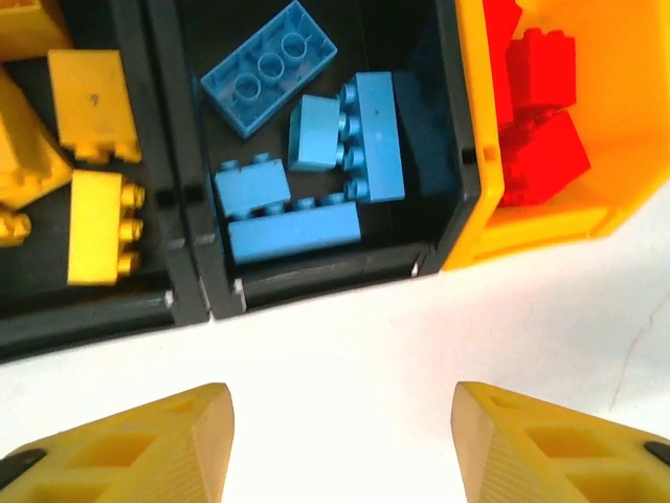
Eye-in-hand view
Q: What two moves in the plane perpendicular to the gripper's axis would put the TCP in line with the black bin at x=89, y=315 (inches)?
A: Move the gripper 4.1 in left and 1.0 in down.
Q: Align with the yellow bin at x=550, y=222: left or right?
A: Right, judging by the image.
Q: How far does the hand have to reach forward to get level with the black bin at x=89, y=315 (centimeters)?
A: Around 7.2 cm forward.
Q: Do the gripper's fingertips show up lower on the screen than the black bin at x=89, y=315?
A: Yes.
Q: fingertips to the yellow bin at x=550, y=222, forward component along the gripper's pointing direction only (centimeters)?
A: About 14.4 cm, forward only.
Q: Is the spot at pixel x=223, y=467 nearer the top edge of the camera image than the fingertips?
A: No.
